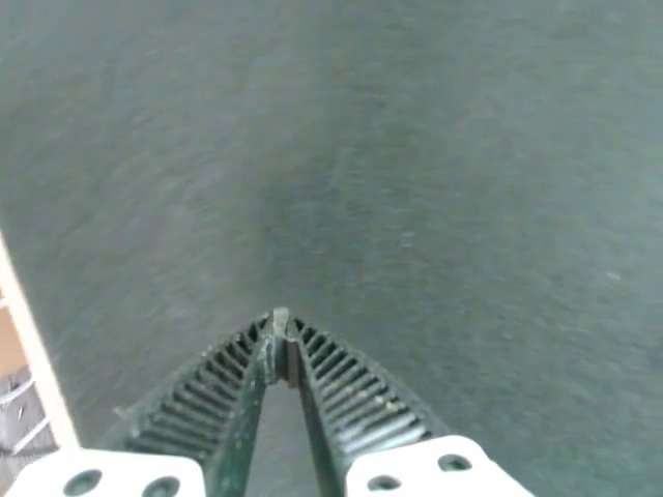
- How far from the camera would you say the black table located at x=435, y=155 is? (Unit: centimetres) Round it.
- 16 cm.
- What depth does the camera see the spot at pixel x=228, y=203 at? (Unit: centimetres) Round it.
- 16 cm.
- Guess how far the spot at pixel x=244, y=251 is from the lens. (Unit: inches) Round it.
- 6 in.
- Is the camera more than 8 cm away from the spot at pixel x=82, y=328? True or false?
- True.
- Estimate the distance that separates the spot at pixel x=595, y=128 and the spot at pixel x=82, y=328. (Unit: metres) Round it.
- 0.18 m.
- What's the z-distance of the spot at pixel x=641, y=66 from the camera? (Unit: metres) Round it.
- 0.15 m.
